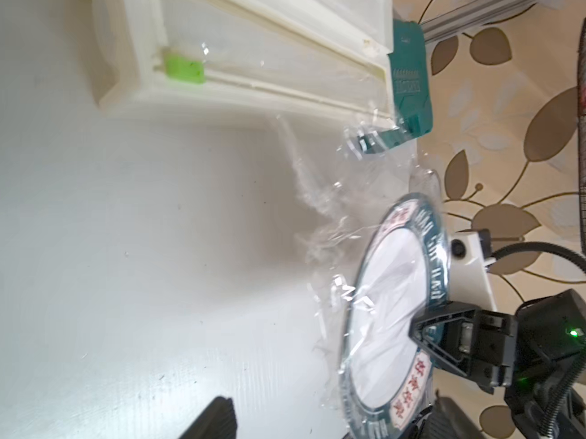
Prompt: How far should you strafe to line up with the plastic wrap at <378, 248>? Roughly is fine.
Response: Around 0.03m to the right.

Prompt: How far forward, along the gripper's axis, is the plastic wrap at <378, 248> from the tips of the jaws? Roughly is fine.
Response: Estimated 0.12m.

